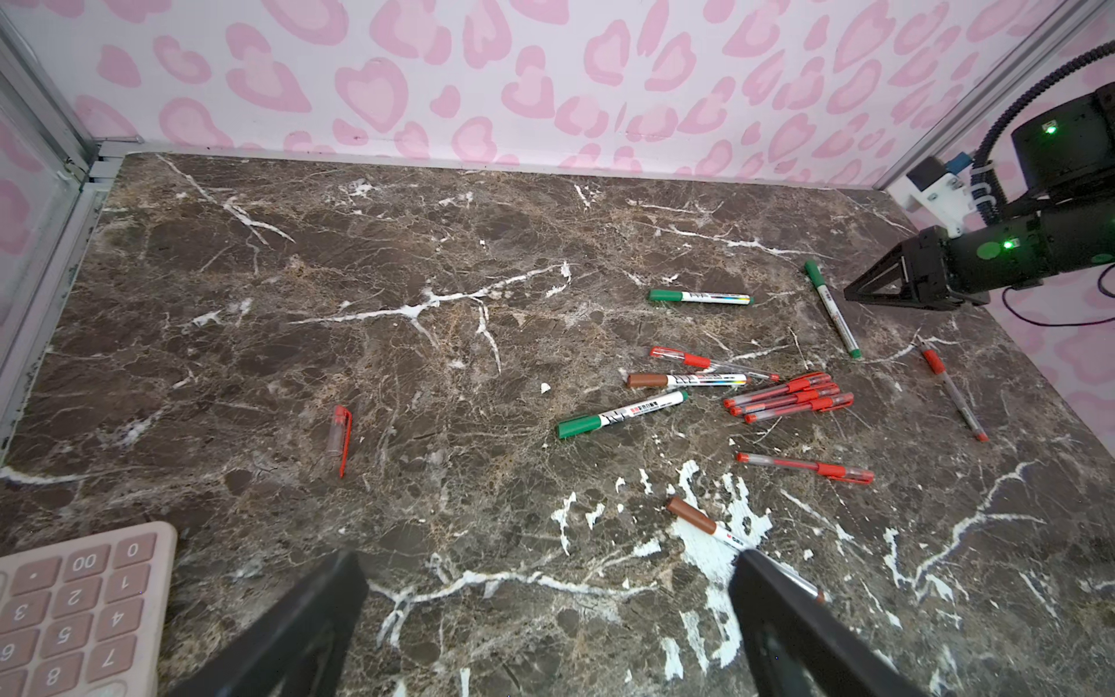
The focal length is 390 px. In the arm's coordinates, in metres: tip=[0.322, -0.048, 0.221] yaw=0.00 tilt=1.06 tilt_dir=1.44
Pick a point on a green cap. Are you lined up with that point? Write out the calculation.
Green cap: at (582, 424)
Going straight down, the gripper lands at: (469, 604)
Error right in the picture ≈ 0.085 m
Error up in the picture ≈ 0.125 m
Picture right, in the arm's axes = (cos(yaw), sin(yaw)) = (cos(0.00), sin(0.00)) = (1.000, 0.000)
Picture up, in the arm's axes = (-sin(yaw), cos(yaw)) = (0.000, 1.000)
Move = error right · picture right + error up · picture up = 0.085 · (1.000, 0.000) + 0.125 · (0.000, 1.000) = (0.085, 0.125) m
Goal = tip + move = (0.322, -0.048) + (0.085, 0.125) = (0.407, 0.077) m
Distance to move = √(0.085² + 0.125²) = 0.151 m
Lined up (within 0.02 m)? 0.151 ≥ 0.02, so no
